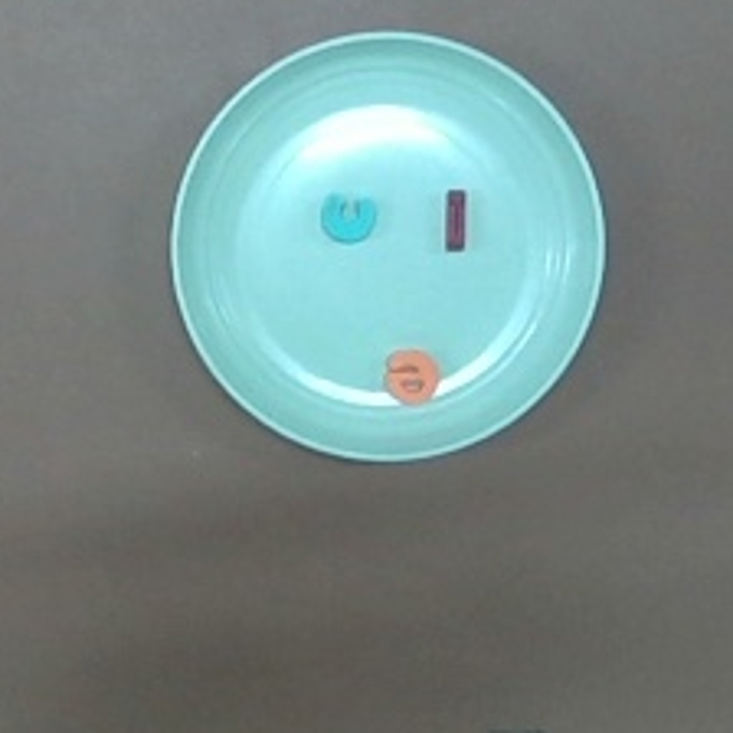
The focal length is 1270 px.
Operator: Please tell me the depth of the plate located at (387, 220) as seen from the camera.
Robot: About 59.9cm from the camera.
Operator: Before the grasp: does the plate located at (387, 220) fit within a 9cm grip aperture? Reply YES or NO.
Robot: NO
